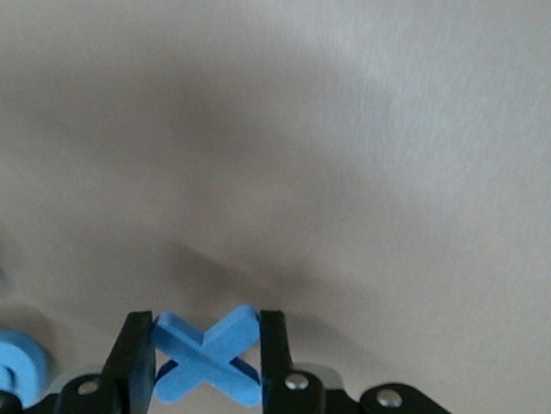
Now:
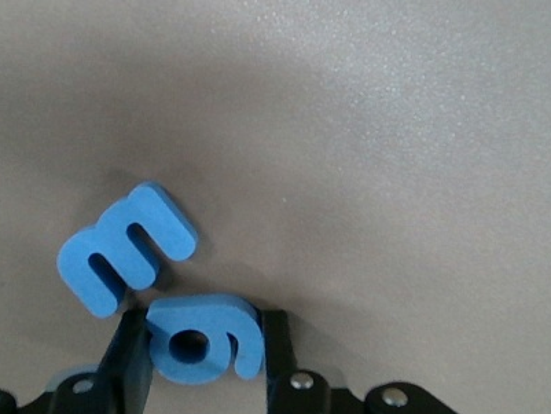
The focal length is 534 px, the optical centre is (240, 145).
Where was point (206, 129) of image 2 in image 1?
[5, 181]
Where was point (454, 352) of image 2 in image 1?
[224, 395]
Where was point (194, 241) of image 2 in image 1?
out of view
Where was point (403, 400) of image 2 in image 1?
on the gripper
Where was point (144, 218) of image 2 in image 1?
out of view
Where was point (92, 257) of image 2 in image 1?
out of view
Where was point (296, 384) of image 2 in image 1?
on the gripper
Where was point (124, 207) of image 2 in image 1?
out of view
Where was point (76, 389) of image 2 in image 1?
on the gripper
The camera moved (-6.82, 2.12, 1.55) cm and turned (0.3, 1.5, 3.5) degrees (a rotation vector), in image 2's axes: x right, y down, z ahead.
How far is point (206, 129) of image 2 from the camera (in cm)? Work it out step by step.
Same point in image 1: (5, 181)
Lens distortion: small
Corrected for the turn = (5, 181) rotated by (-0.3, -1.5, -3.5) degrees = (-9, 199)
Disparity in x = -9 − 206 = -215 px
Pixels from centre = -9 − 240 = -249 px
Depth = (focal length × move right − pixels from centre × move ahead) ÷ disparity = (534 × (-6.82) − (-249) × 1.55) ÷ (-215) = (-3641.88 − (-385.95)) ÷ (-215) = -3255.93 ÷ (-215) = 15.1 cm
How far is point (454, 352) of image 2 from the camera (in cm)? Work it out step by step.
Same point in image 1: (224, 395)
Lens distortion: small
Corrected for the turn = (224, 395) rotated by (-0.3, -1.5, -3.5) degrees = (225, 400)
Disparity in x = 225 − 454 = -229 px
Pixels from centre = 225 − 240 = -15 px
Depth = (focal length × move right − pixels from centre × move ahead) ÷ disparity = (534 × (-6.82) − (-15) × 1.55) ÷ (-229) = (-3641.88 − (-23.25)) ÷ (-229) = -3618.63 ÷ (-229) = 15.8 cm
